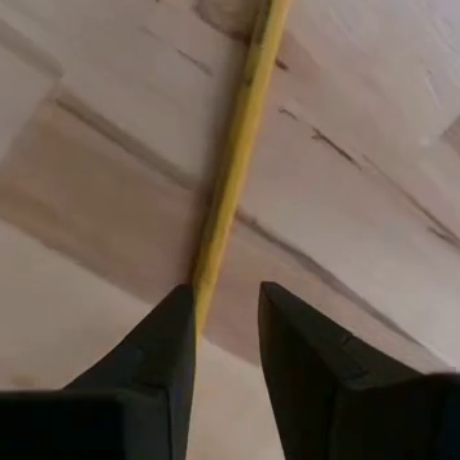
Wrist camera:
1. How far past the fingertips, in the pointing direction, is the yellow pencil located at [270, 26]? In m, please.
It's 0.025 meters.
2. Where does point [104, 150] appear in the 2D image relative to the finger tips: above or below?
Point [104, 150] appears above the finger tips in the 2D image.
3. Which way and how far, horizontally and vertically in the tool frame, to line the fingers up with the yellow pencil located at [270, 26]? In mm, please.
Move the gripper 12 millimeters right and 66 millimeters up.
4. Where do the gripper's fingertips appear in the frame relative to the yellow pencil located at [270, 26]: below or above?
The gripper's fingertips appear below the yellow pencil located at [270, 26] in the frame.
